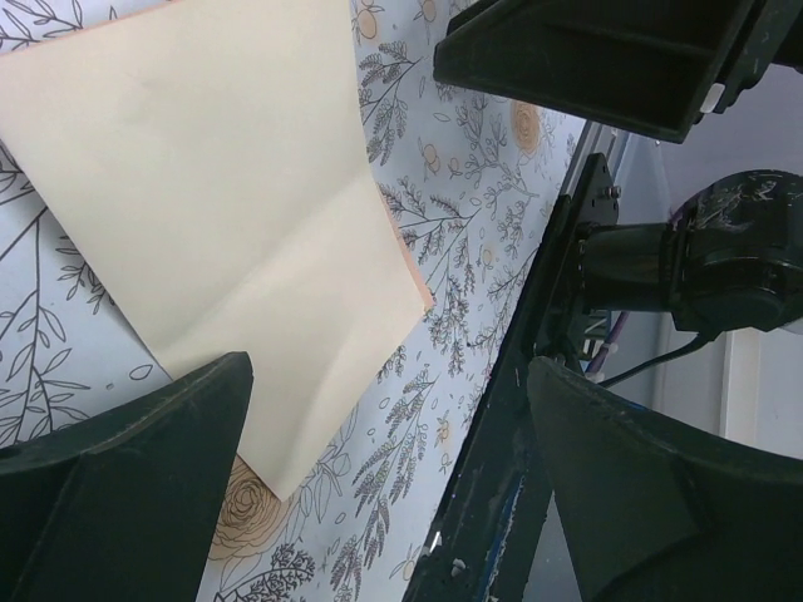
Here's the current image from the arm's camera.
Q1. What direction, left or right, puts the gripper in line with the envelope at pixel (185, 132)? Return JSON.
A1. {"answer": "left"}

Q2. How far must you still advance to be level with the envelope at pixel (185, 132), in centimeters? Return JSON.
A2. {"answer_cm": 4.3}

